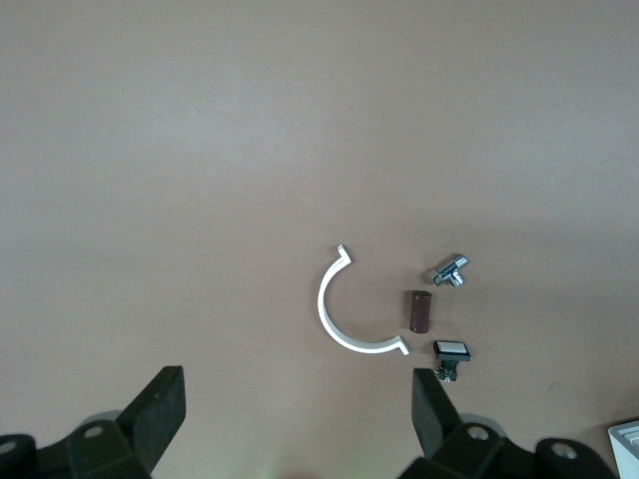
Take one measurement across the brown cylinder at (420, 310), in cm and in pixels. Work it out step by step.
Actual size: about 6.5 cm
Edges: (418, 333), (422, 291)
Size in the image = sqrt((422 - 418)^2 + (333 - 291)^2) = 42 px
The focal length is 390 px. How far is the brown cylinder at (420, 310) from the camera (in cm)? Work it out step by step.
Depth = focal length * actual size / size in the image = 390 * 6.5 / 42 = 60.4 cm
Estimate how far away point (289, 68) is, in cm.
56.0
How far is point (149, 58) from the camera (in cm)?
57.0
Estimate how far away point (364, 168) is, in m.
0.578
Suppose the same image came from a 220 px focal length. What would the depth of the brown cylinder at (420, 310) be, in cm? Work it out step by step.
Depth = focal length * actual size / size in the image = 220 * 6.5 / 42 = 34.0 cm
